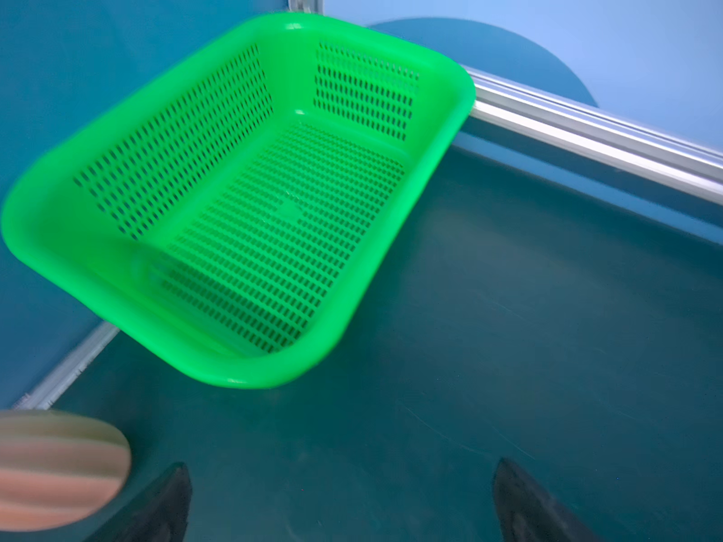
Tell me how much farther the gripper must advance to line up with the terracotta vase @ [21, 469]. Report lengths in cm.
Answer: 3.7 centimeters.
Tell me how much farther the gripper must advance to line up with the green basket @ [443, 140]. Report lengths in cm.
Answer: 20.1 centimeters.
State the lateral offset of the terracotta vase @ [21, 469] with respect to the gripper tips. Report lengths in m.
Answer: Left 0.168 meters.
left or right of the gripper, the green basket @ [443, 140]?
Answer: Right.
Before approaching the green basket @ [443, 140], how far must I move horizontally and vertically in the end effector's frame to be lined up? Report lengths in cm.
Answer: Right 8.0 centimeters, then up 7.3 centimeters.
